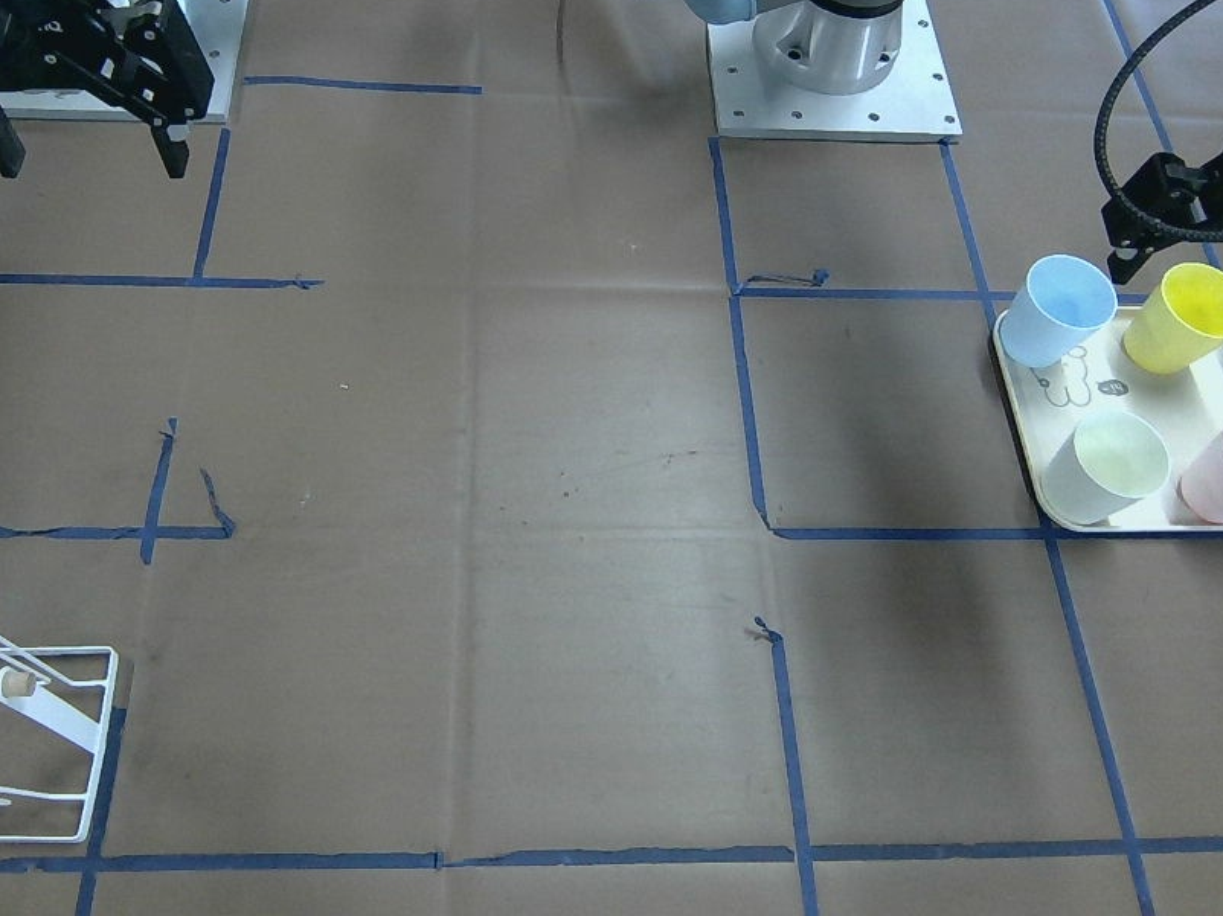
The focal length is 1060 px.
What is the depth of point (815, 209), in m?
1.035
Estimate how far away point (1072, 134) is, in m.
1.101
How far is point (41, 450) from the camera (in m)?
0.867
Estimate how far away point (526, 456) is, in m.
0.889
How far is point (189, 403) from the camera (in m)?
0.903
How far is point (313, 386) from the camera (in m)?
0.911
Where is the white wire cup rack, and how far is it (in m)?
(9, 771), 0.748 m
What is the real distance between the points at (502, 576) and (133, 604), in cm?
28.3
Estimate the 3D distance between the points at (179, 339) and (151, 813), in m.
0.393
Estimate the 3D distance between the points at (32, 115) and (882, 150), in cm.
84.8
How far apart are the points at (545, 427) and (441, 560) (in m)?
0.146
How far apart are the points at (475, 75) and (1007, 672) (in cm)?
74.6
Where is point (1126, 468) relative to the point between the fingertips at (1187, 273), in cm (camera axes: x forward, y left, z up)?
17.0, -5.2, -14.2
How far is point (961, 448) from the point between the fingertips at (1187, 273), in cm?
26.4
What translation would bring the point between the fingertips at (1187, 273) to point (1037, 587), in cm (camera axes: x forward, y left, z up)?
16.5, 2.2, -23.7
